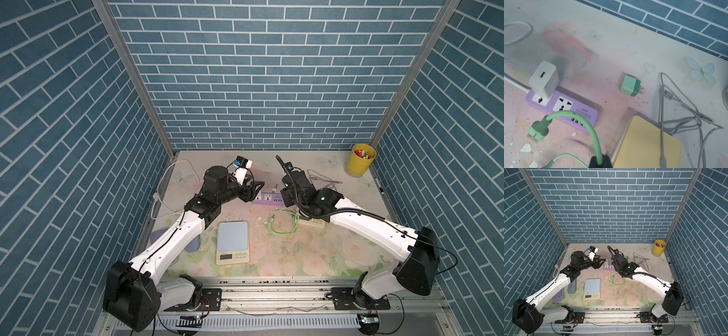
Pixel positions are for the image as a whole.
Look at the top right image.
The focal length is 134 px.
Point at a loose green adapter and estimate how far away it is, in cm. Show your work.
Location: (630, 84)
Edges: (621, 81), (641, 89)
Size in pixels = sqrt((641 - 621)**2 + (89 - 81)**2) = 22 px
True size ~ 5.7 cm
Distance from the camera = focal length * true size / size in pixels = 134 * 5.7 / 22 = 34.7 cm
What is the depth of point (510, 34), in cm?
39.0
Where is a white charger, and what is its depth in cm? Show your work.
Location: (544, 79)
Edges: (533, 72), (555, 87)
Size in pixels = sqrt((555 - 533)**2 + (87 - 72)**2) = 27 px
True size ~ 5.6 cm
Distance from the camera = focal length * true size / size in pixels = 134 * 5.6 / 27 = 27.8 cm
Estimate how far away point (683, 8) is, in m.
0.412
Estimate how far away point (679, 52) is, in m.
0.482
